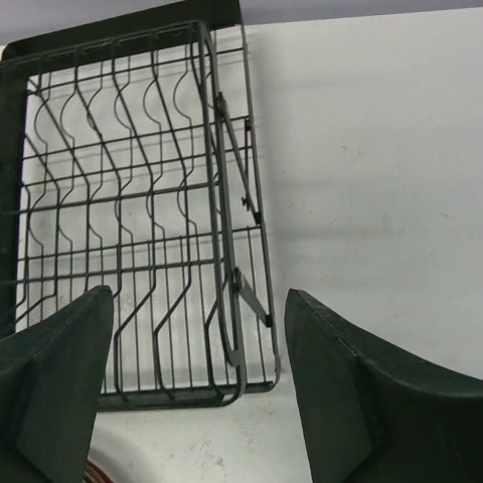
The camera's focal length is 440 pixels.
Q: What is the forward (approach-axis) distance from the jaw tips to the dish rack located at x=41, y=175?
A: It's 31.8 cm.
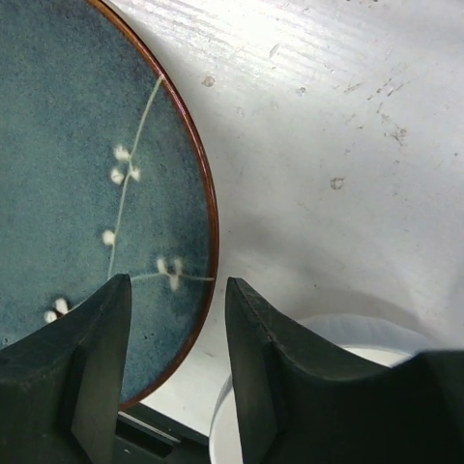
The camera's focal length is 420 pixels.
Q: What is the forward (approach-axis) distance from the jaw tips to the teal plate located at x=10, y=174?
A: It's 7.6 cm.
